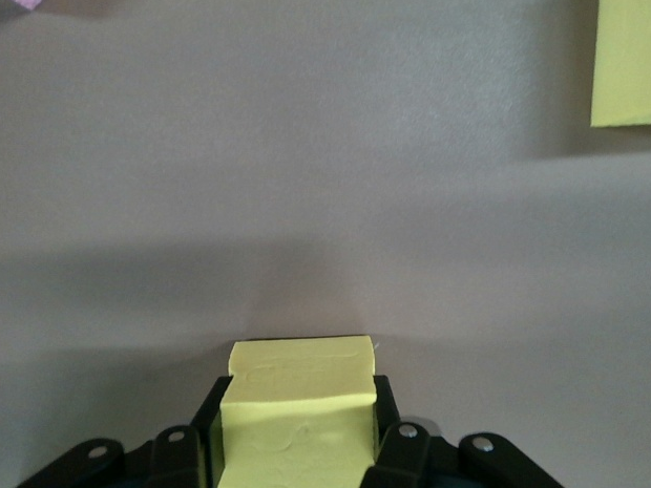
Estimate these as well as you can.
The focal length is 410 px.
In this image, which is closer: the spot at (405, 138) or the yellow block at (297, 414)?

The yellow block at (297, 414).

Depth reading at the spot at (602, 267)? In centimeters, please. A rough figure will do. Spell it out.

Eighteen centimetres.

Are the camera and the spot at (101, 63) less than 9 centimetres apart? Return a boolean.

False

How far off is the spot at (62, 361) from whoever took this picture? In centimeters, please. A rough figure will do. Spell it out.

Twenty centimetres.

